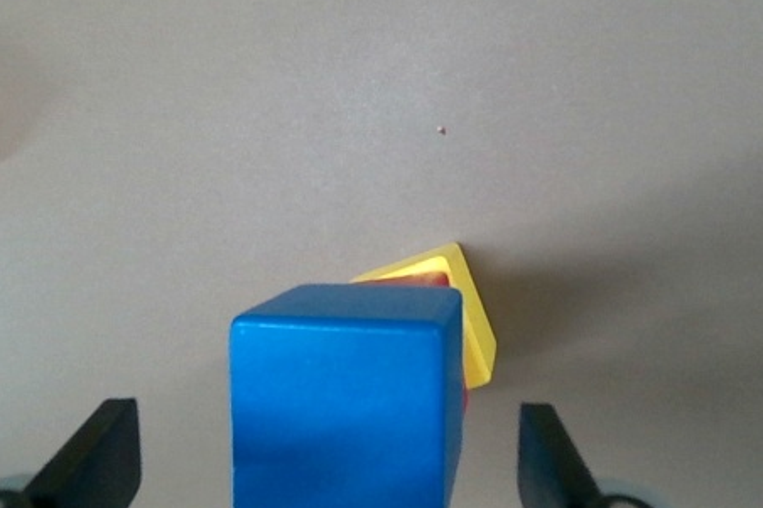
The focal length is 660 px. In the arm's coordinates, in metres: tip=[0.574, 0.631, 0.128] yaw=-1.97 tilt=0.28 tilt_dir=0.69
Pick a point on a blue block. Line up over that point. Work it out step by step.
Blue block: at (346, 370)
Spot straight below the gripper: (336, 420)
Offset right in the image ≈ 0.010 m
Offset up in the image ≈ 0.020 m
Image right, in the arm's axes = (cos(yaw), sin(yaw)) = (cos(-1.97), sin(-1.97)) = (-0.389, -0.921)
Image up, in the arm's axes = (-sin(yaw), cos(yaw)) = (0.921, -0.389)
Move = offset right × image right + offset up × image up = 0.010 × (-0.389, -0.921) + 0.020 × (0.921, -0.389) = (0.015, -0.017) m
Target = tip + move = (0.574, 0.631) + (0.015, -0.017) = (0.589, 0.614) m
Length of the move = √(0.015² + (-0.017)²) = 0.023 m
Lined up to begin with (within 0.02 m)? 0.023 ≥ 0.02, so no
